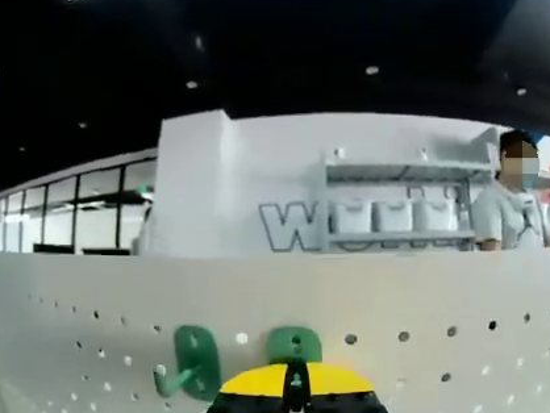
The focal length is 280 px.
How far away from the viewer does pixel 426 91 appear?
2.197 meters

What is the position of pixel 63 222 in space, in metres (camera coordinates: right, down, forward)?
(-3.510, 0.167, 3.648)

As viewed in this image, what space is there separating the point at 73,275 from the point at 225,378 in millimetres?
126

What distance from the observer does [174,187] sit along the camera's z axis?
2.609 m

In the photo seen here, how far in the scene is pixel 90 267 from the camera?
14.9cm

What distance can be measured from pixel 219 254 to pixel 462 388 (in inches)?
98.10

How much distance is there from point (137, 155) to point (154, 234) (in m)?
1.593

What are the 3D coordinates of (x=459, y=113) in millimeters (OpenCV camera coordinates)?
(1940, -1055, 2398)

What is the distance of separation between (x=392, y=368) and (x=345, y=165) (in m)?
2.054

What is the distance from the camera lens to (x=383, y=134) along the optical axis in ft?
8.535

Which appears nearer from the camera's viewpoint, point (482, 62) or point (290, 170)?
point (482, 62)

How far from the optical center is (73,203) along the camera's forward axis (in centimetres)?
366.6

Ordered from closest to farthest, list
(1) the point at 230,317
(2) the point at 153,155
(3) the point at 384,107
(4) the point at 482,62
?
(1) the point at 230,317 → (4) the point at 482,62 → (3) the point at 384,107 → (2) the point at 153,155

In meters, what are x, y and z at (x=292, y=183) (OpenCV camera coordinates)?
(0.170, -0.224, 2.697)

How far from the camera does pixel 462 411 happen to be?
0.095 metres

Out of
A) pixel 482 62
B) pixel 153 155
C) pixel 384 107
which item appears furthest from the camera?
pixel 153 155

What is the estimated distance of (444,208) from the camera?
183.7 centimetres

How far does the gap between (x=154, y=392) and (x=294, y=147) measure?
272.1 cm

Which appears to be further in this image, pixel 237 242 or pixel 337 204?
pixel 237 242

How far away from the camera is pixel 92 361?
0.458ft

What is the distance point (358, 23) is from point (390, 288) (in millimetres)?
2093

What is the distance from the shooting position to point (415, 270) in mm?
115

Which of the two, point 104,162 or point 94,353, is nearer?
point 94,353
